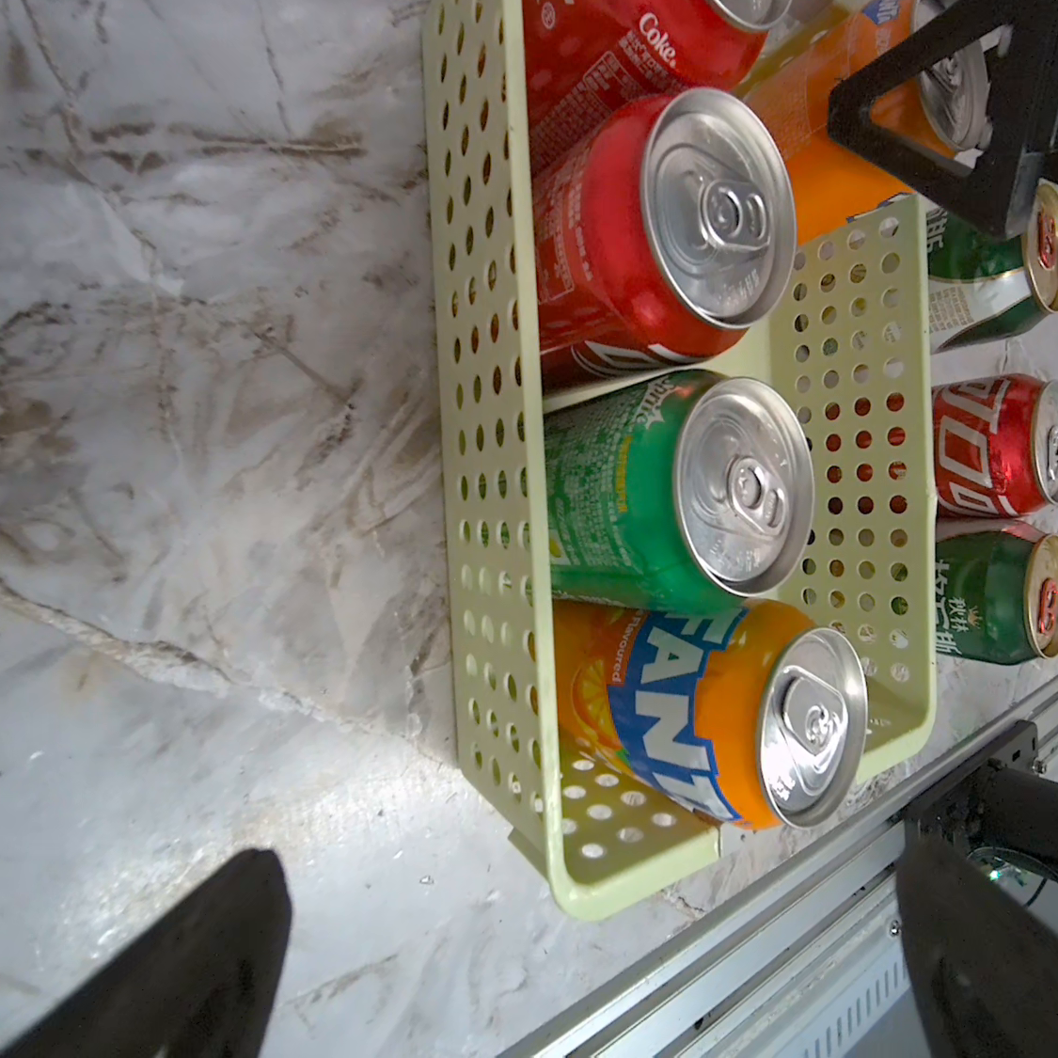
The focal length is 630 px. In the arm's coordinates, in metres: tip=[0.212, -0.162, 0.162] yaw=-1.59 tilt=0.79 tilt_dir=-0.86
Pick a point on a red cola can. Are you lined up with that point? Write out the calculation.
Red cola can: at (667, 205)
Where the gripper would land if lowered straight down: (324, 687)
Error right in the picture ~ 0.048 m
Error up in the picture ~ 0.122 m
Picture right, in the arm's axes = (cos(yaw), sin(yaw)) = (cos(-1.59), sin(-1.59)) = (-0.019, -1.000)
Picture up, in the arm's axes = (-sin(yaw), cos(yaw)) = (1.000, -0.019)
Move = error right * picture right + error up * picture up = 0.048 * (-0.019, -1.000) + 0.122 * (1.000, -0.019) = (0.121, -0.050) m
Target = tip + move = (0.212, -0.162) + (0.121, -0.050) = (0.333, -0.212) m
Length of the move = sqrt(0.121**2 + (-0.050)**2) = 0.131 m
Lined up (within 0.02 m)? 0.131 >= 0.02, so no
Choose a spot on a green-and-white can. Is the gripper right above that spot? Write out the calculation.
Green-and-white can: at (999, 284)
Where the gripper would land if lowered straight down: (324, 687)
Error right in the picture ~ 0.253 m
Error up in the picture ~ 0.150 m
Picture right, in the arm's axes = (cos(yaw), sin(yaw)) = (cos(-1.59), sin(-1.59)) = (-0.019, -1.000)
Picture up, in the arm's axes = (-sin(yaw), cos(yaw)) = (1.000, -0.019)
Move = error right * picture right + error up * picture up = 0.253 * (-0.019, -1.000) + 0.150 * (1.000, -0.019) = (0.145, -0.256) m
Target = tip + move = (0.212, -0.162) + (0.145, -0.256) = (0.357, -0.418) m
Length of the move = sqrt(0.145**2 + (-0.256)**2) = 0.294 m
Lined up (within 0.02 m)? 0.294 >= 0.02, so no
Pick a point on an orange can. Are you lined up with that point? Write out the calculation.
Orange can: at (723, 707)
Where the gripper would land if lowered straight down: (324, 687)
Error right in the picture ~ 0.076 m
Error up in the picture ~ 0.003 m
Picture right, in the arm's axes = (cos(yaw), sin(yaw)) = (cos(-1.59), sin(-1.59)) = (-0.019, -1.000)
Picture up, in the arm's axes = (-sin(yaw), cos(yaw)) = (1.000, -0.019)
Move = error right * picture right + error up * picture up = 0.076 * (-0.019, -1.000) + 0.003 * (1.000, -0.019) = (0.002, -0.076) m
Target = tip + move = (0.212, -0.162) + (0.002, -0.076) = (0.214, -0.238) m
Length of the move = sqrt(0.002**2 + (-0.076)**2) = 0.076 m
Lined up (within 0.02 m)? 0.076 >= 0.02, so no
